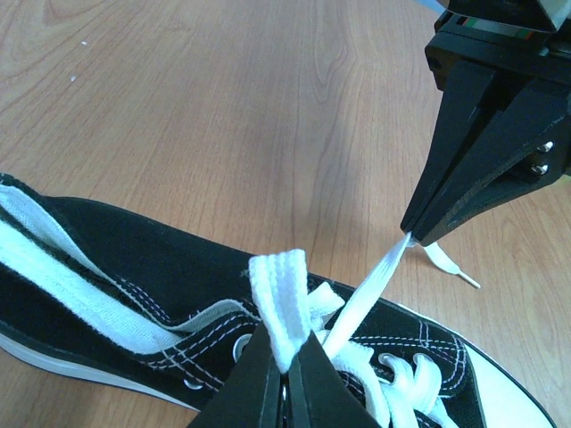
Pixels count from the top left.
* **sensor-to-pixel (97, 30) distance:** 9.4 in.
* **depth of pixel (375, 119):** 11.9 in.
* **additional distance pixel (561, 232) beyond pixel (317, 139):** 2.1 in.
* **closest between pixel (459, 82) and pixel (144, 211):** Pixel (459, 82).
